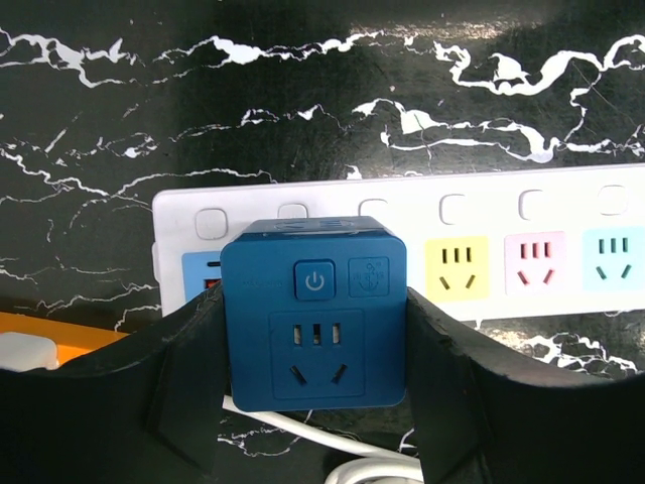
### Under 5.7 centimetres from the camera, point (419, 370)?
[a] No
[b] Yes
a

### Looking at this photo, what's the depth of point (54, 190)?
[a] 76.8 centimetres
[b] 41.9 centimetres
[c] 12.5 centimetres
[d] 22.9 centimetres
d

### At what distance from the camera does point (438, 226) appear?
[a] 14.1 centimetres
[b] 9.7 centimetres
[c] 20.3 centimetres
c

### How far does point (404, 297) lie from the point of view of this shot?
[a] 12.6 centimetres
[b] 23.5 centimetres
a

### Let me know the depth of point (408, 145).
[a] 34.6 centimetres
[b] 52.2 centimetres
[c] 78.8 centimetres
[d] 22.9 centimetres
d

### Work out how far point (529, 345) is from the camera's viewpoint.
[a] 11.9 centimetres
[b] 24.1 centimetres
b

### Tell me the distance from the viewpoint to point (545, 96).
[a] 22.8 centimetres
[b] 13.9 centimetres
a

